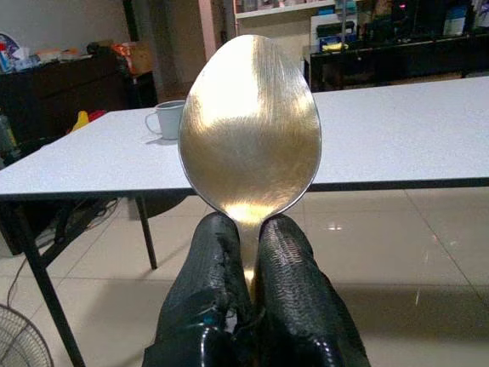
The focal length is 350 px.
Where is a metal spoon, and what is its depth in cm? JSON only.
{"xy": [249, 132], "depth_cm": 11.1}
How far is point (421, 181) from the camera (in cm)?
44.0
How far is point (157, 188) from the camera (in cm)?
53.0
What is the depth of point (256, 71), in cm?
11.5
